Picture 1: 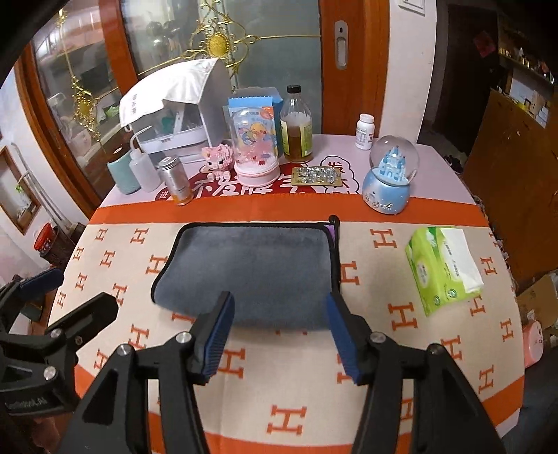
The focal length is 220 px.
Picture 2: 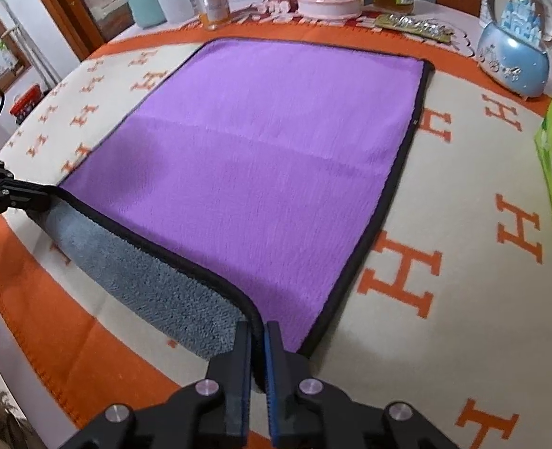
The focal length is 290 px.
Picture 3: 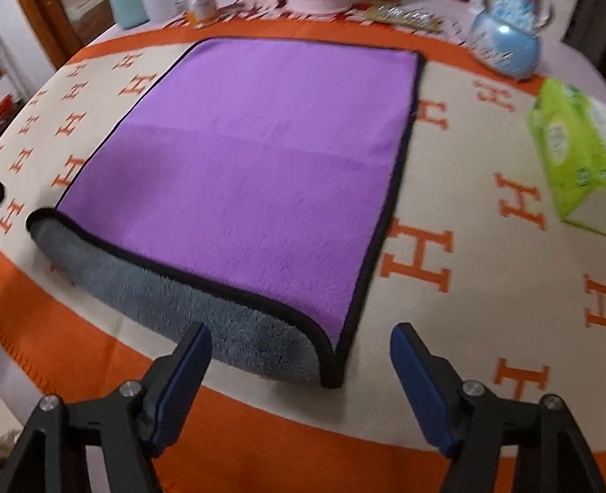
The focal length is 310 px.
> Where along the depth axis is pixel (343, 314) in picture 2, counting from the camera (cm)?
15.5 cm
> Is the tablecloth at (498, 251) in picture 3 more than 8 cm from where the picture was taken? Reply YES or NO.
YES
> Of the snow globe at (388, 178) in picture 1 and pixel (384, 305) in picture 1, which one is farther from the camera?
The snow globe at (388, 178) in picture 1
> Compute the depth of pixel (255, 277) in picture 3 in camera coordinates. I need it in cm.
18.5 cm
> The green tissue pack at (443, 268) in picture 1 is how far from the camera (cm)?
24.7 cm
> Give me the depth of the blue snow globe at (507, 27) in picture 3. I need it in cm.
22.5 cm
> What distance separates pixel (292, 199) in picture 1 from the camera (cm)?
44.1 cm
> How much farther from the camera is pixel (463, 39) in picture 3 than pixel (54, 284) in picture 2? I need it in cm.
13.3 cm
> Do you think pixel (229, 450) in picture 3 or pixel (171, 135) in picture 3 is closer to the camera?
Pixel (229, 450) in picture 3
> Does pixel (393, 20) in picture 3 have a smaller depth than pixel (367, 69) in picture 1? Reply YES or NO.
YES
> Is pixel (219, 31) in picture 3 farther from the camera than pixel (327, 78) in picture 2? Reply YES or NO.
YES
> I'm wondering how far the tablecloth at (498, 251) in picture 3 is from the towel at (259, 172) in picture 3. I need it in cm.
18.5 cm
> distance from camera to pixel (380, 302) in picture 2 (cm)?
15.5 cm
